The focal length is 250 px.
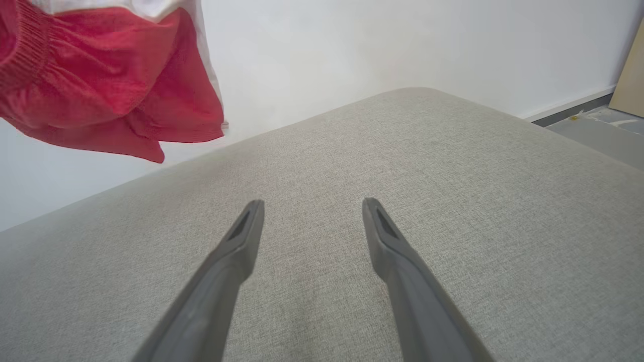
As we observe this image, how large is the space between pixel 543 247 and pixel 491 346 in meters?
0.080

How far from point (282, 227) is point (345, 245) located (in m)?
0.063

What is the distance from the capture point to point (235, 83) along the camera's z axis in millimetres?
529

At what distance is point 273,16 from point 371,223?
1.802 ft

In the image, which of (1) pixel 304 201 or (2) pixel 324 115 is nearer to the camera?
(1) pixel 304 201

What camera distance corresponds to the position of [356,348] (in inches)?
5.67

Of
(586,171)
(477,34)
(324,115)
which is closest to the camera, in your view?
(586,171)

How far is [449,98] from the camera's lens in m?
0.388

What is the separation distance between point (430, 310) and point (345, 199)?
0.563 ft

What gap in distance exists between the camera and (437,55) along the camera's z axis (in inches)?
22.82

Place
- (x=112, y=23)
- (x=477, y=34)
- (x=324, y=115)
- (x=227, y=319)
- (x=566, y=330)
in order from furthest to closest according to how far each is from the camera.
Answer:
(x=477, y=34) > (x=324, y=115) > (x=112, y=23) > (x=566, y=330) > (x=227, y=319)

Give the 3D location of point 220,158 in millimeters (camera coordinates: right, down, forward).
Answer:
(-158, -65, 375)

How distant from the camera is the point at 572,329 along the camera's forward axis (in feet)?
0.410

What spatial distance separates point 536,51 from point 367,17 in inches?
18.34

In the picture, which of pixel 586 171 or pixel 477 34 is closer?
pixel 586 171

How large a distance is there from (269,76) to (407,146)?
39.4 cm

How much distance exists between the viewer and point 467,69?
610 mm

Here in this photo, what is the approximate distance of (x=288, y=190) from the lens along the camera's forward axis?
0.864ft

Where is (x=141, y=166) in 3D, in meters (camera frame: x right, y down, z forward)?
(-0.432, -0.081, 0.575)

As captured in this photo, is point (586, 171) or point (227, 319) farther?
point (586, 171)

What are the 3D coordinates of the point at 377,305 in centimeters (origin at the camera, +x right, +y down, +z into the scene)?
(3.4, 6.7, 15.8)

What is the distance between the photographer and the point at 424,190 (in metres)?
0.221

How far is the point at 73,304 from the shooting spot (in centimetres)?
21.0
